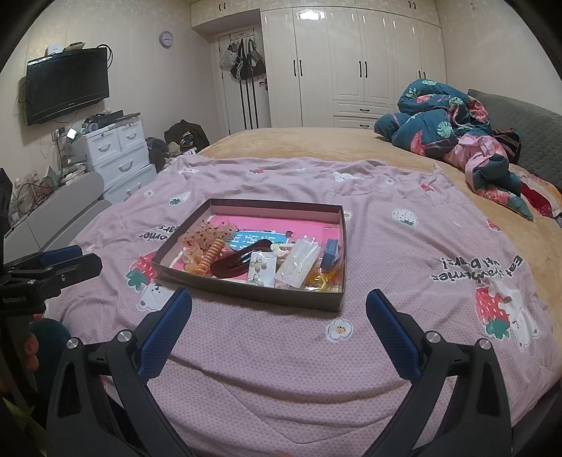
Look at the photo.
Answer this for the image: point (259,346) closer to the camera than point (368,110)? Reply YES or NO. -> YES
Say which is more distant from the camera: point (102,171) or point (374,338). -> point (102,171)
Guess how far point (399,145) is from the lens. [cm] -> 105.1
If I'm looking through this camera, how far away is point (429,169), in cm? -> 73.9
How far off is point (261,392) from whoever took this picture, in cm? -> 17.6
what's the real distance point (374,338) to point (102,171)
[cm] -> 159.0
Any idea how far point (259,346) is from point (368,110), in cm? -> 278.4
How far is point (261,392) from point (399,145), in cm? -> 132.0
